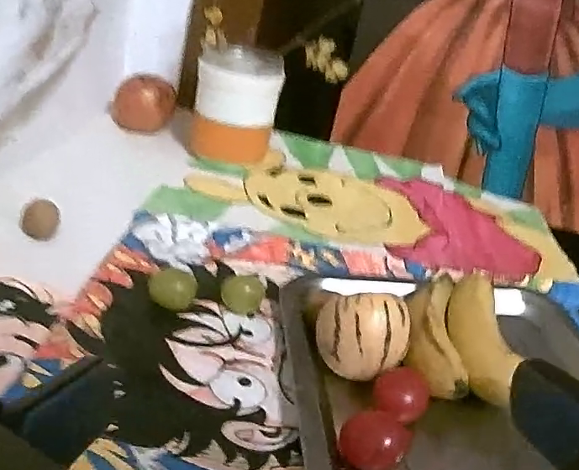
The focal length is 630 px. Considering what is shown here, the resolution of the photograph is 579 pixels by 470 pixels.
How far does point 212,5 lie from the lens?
2.056 feet

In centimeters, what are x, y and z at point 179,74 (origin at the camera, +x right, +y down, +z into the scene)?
(-12.3, -17.8, 67.3)

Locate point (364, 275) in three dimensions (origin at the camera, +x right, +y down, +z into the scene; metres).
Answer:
(0.050, 0.028, 0.418)

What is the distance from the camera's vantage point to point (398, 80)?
2.799ft

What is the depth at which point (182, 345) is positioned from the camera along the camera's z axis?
332 millimetres

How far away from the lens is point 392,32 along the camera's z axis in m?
0.827

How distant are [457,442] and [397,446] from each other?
51 millimetres

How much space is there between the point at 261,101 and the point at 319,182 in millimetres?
95

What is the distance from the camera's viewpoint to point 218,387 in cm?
30.8

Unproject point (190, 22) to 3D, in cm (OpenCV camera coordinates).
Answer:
(-10.9, -23.1, 64.7)

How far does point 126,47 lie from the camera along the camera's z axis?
656 mm

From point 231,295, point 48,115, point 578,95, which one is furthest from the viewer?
point 578,95

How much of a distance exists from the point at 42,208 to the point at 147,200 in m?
0.108

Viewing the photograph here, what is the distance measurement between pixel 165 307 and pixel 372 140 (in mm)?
598

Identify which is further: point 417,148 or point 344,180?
point 417,148

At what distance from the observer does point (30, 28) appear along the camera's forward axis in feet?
1.283

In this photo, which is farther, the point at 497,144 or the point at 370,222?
the point at 497,144

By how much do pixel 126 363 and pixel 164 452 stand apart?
63 mm

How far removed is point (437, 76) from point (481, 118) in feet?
0.291

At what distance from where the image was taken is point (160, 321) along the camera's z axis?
347mm

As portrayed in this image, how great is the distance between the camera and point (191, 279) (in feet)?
1.189

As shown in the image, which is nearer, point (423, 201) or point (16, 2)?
point (16, 2)

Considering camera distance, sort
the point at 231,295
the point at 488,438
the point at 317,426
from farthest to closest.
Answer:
the point at 231,295, the point at 488,438, the point at 317,426
